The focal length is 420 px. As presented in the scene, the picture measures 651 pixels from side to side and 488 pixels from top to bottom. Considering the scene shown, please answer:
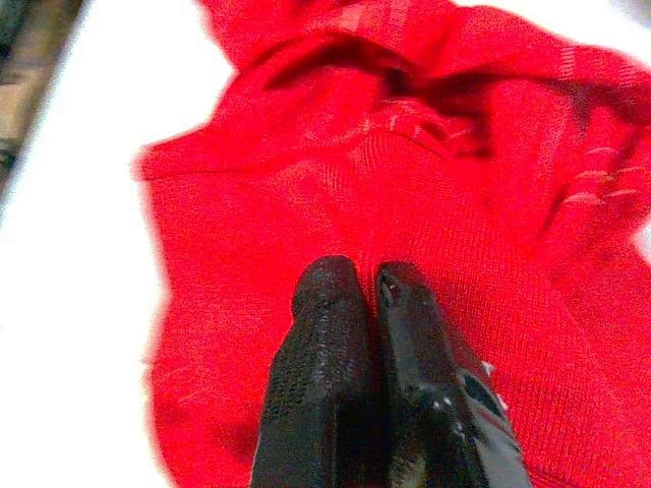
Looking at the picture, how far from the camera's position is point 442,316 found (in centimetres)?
7.1

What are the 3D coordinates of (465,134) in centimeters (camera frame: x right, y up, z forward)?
(4.2, 3.4, 12.9)

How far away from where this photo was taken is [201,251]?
127 mm

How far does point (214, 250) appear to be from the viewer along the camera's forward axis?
4.95 inches

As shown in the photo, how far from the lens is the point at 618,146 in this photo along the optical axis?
117 millimetres

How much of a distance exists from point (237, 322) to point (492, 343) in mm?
64

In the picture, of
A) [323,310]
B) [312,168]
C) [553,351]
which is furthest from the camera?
[312,168]

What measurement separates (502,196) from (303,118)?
0.071 m

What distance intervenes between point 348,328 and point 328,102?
0.100 metres

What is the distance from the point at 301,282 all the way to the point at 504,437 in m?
0.044

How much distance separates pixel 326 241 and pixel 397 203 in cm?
2.2

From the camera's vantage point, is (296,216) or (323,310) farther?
(296,216)

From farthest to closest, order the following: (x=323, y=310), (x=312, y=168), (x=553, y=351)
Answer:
1. (x=312, y=168)
2. (x=553, y=351)
3. (x=323, y=310)

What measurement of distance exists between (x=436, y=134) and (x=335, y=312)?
0.084 meters

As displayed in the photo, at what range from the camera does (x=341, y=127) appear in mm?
138

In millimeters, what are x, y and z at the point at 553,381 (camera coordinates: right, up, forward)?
(49, -30, 90)

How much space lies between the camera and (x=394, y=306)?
7.2 centimetres

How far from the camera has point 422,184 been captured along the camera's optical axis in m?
0.117

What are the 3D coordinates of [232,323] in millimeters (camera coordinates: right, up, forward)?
(-26, -21, 111)

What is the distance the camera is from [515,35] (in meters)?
0.119

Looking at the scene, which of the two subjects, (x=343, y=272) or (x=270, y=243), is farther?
(x=270, y=243)

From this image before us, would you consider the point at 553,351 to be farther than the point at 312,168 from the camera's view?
No

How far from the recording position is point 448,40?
0.127 meters
